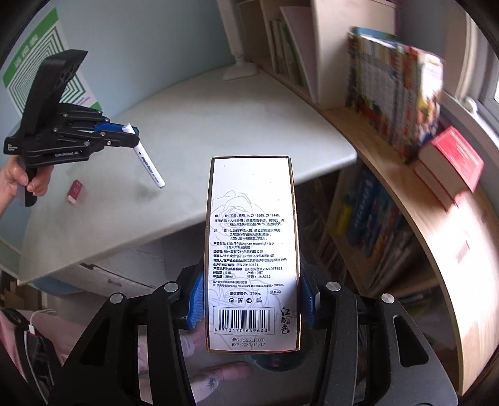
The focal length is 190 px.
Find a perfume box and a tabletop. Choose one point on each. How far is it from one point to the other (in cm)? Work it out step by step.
Perfume box: at (252, 250), depth ~ 9.1 cm
Tabletop: at (218, 125), depth ~ 38.1 cm
Difference in the image plane ~ 20.3 cm
Depth difference = 38.1 - 9.1 = 29.0 cm
Distance = sqrt(difference in the image plane**2 + depth difference**2) = sqrt(20.3**2 + 29.0**2) = 35.4 cm
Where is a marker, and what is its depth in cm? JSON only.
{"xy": [148, 164], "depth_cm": 23.5}
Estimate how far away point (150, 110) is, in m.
0.547
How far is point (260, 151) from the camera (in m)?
0.310
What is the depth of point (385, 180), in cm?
25.0
